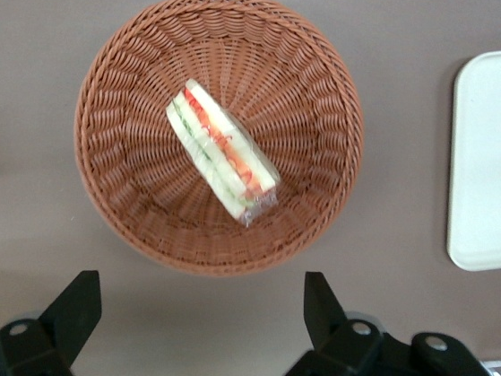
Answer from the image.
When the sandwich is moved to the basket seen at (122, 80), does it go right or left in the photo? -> Left
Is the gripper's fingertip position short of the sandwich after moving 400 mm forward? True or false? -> False
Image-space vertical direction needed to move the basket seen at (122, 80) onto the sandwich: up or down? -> Down
